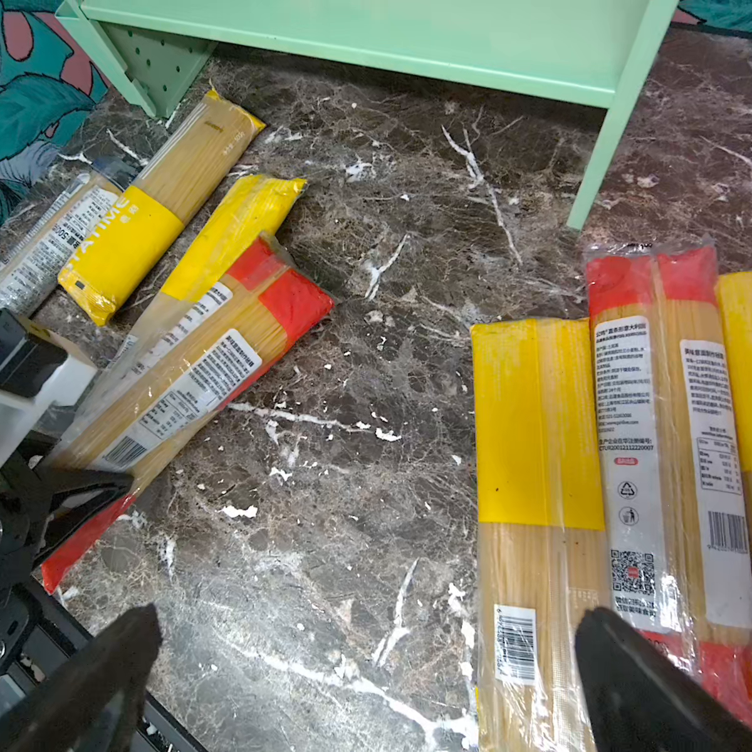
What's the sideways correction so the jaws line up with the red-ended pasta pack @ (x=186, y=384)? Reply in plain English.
Taken left-right from the claw, the red-ended pasta pack @ (x=186, y=384) is located 5.1 in left.

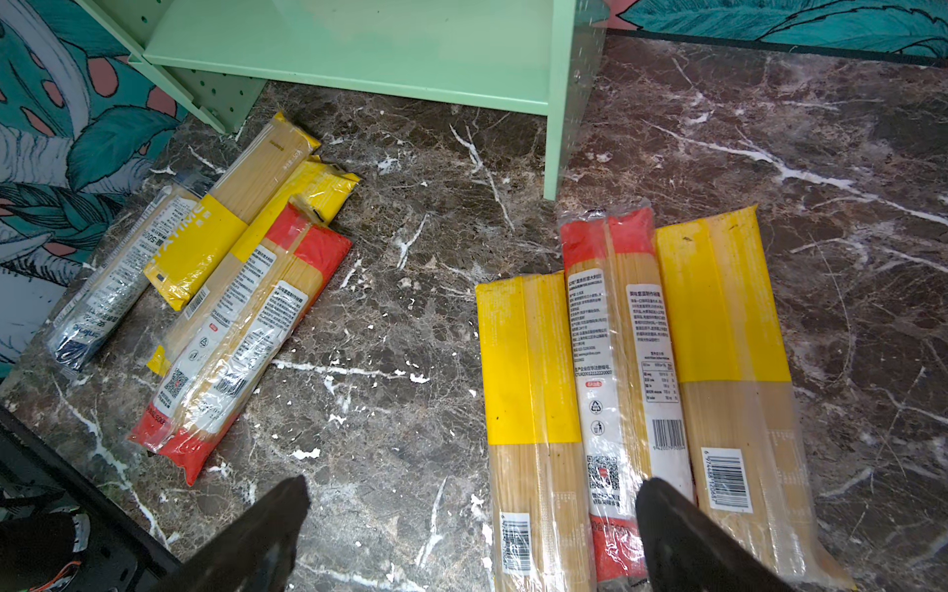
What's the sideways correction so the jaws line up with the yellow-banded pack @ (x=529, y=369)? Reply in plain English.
Taken left-right from the claw, the yellow-banded pack @ (x=529, y=369) is located 2.1 in right.

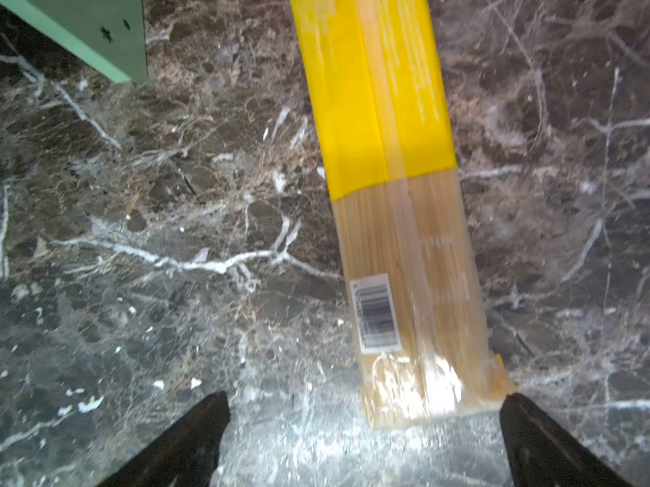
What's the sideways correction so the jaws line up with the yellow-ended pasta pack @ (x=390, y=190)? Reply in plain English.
Taken left-right from the claw, the yellow-ended pasta pack @ (x=390, y=190) is located 0.7 in right.

